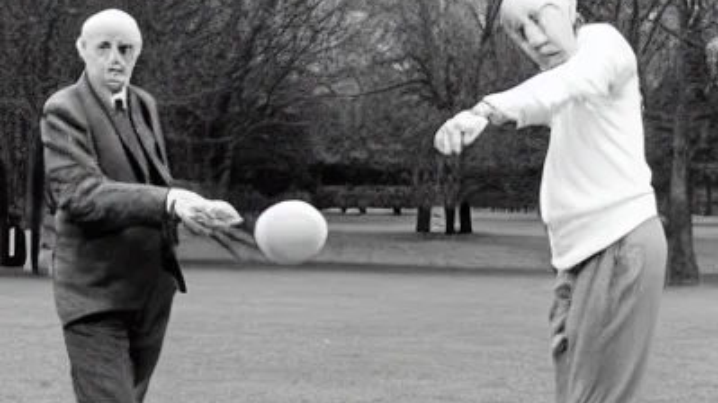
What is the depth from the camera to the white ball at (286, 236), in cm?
447.3
